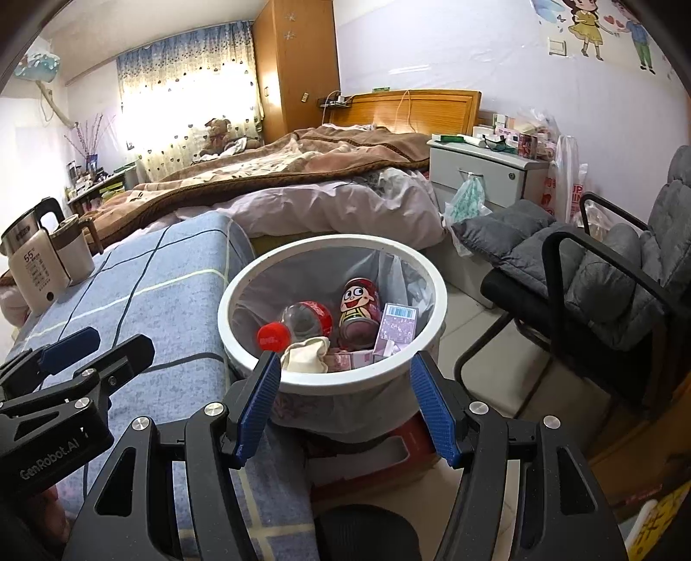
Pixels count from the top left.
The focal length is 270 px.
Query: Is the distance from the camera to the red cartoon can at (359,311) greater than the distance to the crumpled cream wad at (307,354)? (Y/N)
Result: Y
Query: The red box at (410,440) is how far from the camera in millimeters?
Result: approximately 371 mm
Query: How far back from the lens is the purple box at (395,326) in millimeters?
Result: approximately 262 mm
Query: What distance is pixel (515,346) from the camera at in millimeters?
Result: approximately 787 mm
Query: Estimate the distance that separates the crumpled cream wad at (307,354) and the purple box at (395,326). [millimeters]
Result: approximately 99 mm
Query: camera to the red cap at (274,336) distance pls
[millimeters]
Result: approximately 243 mm
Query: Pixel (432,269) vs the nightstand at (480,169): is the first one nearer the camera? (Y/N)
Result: Y
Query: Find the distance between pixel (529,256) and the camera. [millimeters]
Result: approximately 408 mm
